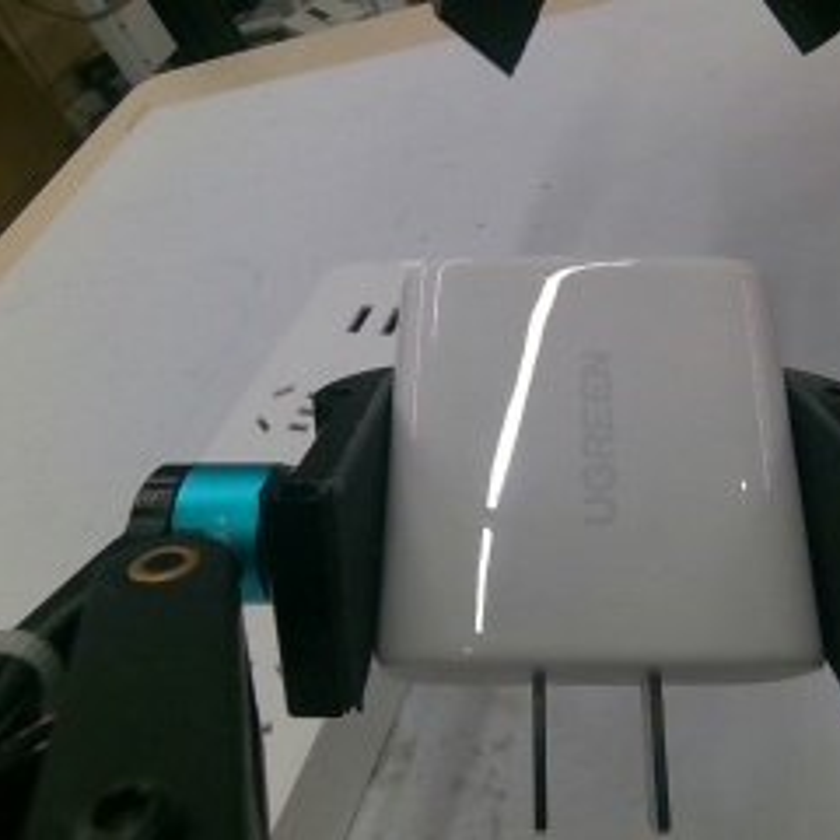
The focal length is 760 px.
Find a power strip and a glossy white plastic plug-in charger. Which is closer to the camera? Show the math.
Power strip: at (320, 754), depth ≈ 17.3 cm
Glossy white plastic plug-in charger: at (600, 551), depth ≈ 8.7 cm
Comparison: 8.7 < 17.3
Closer to the camera: glossy white plastic plug-in charger
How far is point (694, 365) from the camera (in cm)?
9.3
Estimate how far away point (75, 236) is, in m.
0.45
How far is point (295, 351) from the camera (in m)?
0.26
